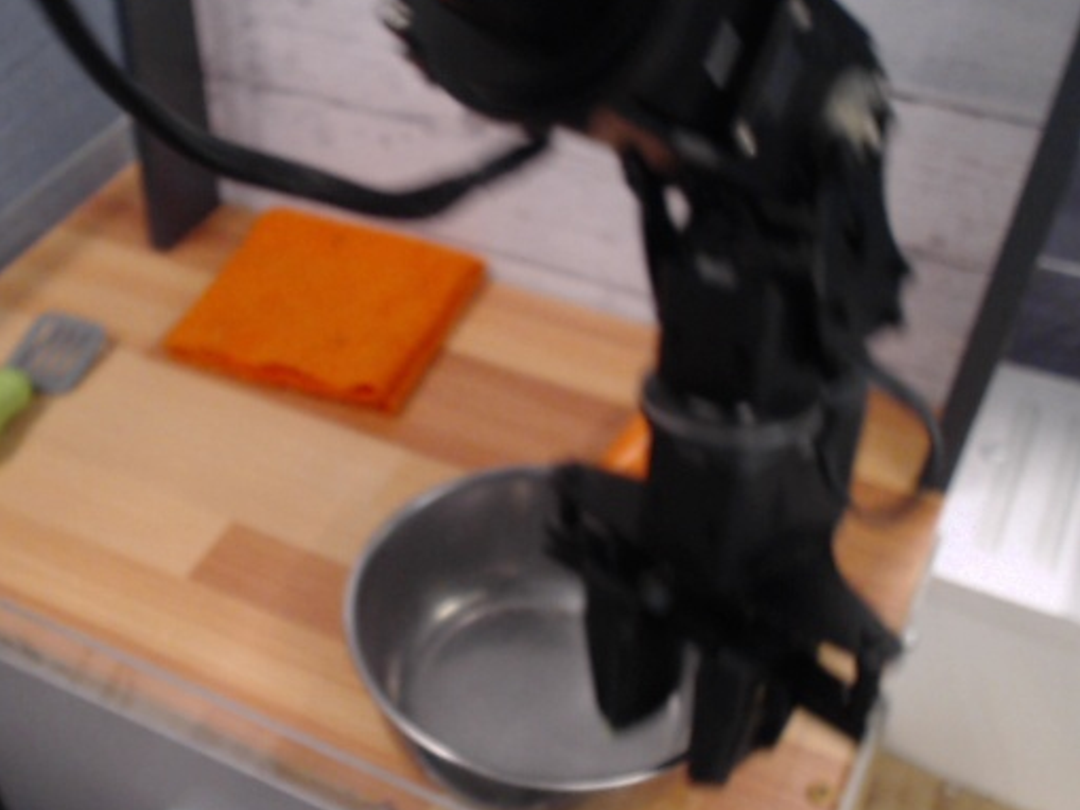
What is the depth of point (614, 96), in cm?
19.0
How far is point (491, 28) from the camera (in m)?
0.176
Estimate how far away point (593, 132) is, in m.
0.238
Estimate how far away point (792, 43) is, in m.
0.222
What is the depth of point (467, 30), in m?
0.189
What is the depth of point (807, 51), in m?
0.226
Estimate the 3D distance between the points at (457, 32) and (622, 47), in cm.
2.6
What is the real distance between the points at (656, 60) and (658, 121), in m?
0.012
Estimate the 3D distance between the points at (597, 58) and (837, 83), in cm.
7.4
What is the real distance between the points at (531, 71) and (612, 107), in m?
0.025
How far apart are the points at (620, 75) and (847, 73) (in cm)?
7.4
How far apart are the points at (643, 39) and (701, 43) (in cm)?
3.6
